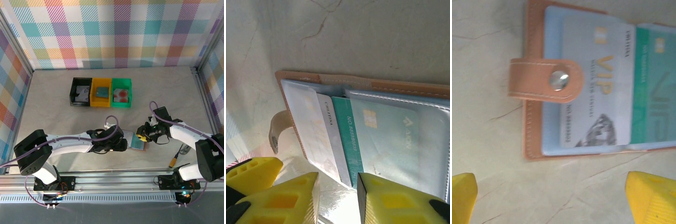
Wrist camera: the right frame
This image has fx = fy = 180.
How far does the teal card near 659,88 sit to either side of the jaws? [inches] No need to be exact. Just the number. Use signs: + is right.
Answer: 3
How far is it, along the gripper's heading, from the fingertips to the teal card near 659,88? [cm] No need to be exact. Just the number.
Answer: 7
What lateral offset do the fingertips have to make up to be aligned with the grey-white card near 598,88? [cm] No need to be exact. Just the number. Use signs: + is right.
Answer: 3
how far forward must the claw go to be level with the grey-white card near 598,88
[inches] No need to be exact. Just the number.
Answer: 2
